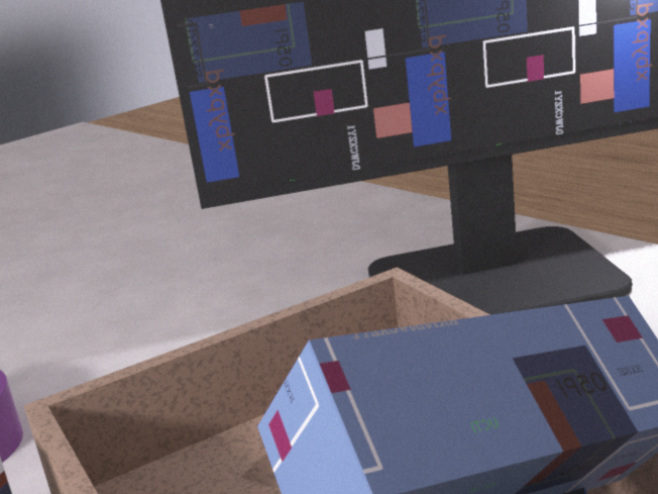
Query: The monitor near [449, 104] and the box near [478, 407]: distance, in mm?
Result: 433 mm
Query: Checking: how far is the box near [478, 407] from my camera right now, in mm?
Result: 372 mm
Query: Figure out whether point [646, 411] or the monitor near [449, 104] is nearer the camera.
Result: point [646, 411]
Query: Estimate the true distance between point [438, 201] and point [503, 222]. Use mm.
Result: 242 mm
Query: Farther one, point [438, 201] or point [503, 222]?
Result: point [438, 201]
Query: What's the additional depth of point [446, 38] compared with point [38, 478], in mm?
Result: 105 mm
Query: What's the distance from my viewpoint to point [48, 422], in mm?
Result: 554 mm
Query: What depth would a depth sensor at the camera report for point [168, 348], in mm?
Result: 791 mm
